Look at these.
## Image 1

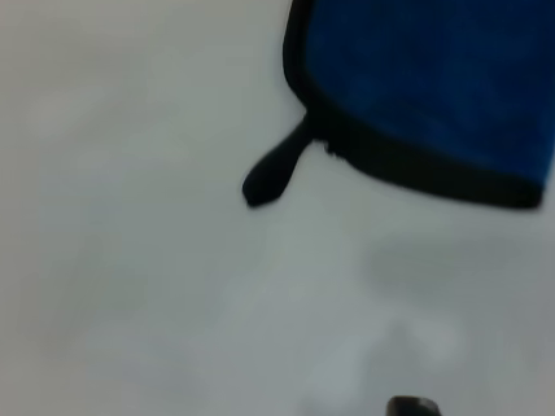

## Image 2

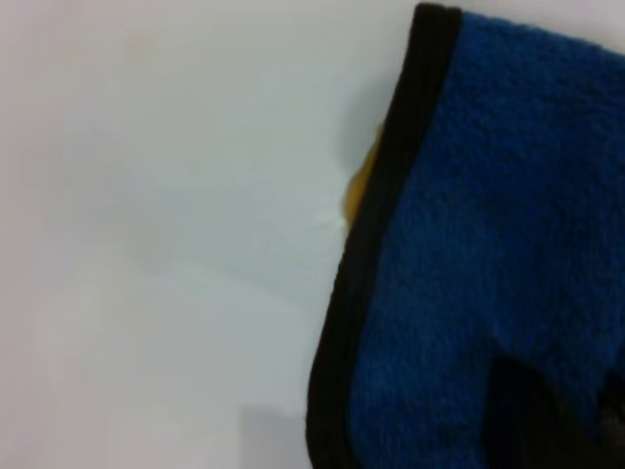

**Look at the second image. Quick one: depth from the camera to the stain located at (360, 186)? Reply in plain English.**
I'd say 5 in.

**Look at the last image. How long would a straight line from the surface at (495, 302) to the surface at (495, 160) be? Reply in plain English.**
I'd say 1 in.

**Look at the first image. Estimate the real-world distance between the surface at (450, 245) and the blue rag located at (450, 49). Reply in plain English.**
Estimated: 3 in.

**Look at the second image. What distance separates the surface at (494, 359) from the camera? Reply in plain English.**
Approximately 5 in.

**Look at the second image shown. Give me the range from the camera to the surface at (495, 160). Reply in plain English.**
It's roughly 5 in from the lens.

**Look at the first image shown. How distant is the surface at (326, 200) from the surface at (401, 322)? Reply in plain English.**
Roughly 2 in.

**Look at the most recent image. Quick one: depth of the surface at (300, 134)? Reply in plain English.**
Depth: 5 in.

